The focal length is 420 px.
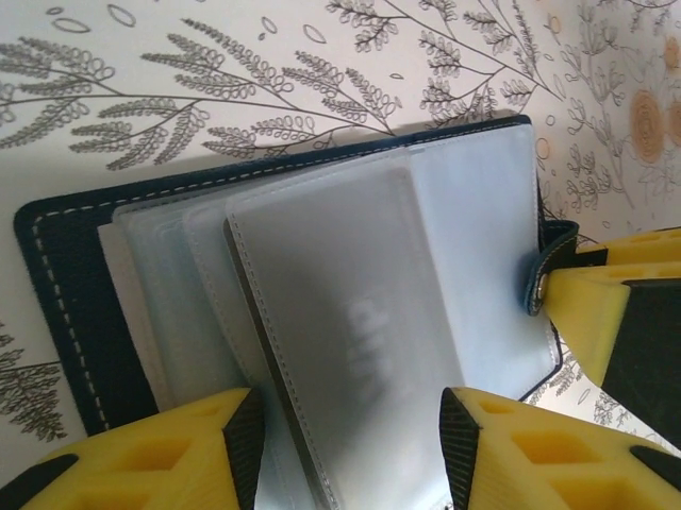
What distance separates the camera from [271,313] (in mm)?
95

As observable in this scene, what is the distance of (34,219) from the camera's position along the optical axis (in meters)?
0.080

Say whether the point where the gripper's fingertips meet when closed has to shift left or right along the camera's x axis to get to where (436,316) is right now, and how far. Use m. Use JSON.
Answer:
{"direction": "right", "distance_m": 0.026}

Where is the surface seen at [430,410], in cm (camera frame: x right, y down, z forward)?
(2.6, 4.6, 12.3)

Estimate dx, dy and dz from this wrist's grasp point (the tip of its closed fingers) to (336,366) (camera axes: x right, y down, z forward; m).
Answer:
(-0.004, -0.007, 0.010)

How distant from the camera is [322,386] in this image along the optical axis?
0.332 ft

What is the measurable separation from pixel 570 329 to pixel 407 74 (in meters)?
0.101

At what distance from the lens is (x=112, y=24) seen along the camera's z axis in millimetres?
88

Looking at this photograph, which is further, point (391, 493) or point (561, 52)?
point (561, 52)

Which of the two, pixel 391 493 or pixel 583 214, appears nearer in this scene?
pixel 391 493

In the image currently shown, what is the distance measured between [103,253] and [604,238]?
20.5 centimetres

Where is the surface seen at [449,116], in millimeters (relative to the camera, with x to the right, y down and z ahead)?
(36, -48, 141)

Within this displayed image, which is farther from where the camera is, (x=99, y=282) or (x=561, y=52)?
(x=561, y=52)

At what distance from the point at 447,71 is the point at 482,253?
0.206ft

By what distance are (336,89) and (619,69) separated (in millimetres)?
169

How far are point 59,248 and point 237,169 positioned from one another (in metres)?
0.041

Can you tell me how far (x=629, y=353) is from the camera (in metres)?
0.122

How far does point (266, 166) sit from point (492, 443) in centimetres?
7.9

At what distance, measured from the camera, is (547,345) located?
6.55 inches

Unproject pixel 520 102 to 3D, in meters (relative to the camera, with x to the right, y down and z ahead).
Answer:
(0.069, -0.060, 0.162)

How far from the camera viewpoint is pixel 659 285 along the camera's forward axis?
0.114 metres

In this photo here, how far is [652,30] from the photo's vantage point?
22.2cm

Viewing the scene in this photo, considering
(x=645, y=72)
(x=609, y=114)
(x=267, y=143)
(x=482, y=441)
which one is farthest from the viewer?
(x=645, y=72)

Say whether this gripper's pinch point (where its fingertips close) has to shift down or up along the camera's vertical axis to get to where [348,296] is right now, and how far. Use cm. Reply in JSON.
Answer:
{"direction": "up", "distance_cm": 2.4}

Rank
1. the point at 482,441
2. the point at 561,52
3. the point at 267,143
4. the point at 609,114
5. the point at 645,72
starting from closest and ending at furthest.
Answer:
the point at 482,441, the point at 267,143, the point at 561,52, the point at 609,114, the point at 645,72

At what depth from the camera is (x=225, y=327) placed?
3.58 inches

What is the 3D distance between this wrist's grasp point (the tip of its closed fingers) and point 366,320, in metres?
0.023
